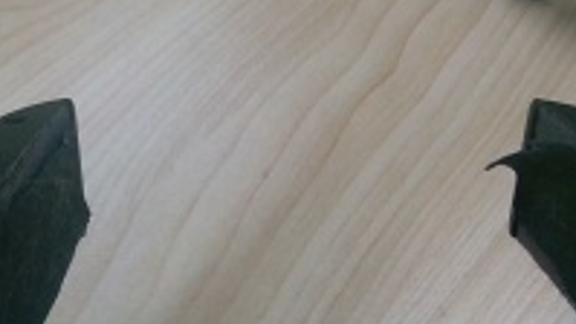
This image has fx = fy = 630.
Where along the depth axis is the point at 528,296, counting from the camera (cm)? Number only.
22.1
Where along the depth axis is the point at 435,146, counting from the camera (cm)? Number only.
24.4
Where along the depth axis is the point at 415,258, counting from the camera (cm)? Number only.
22.0
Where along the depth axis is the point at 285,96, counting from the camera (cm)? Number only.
24.1
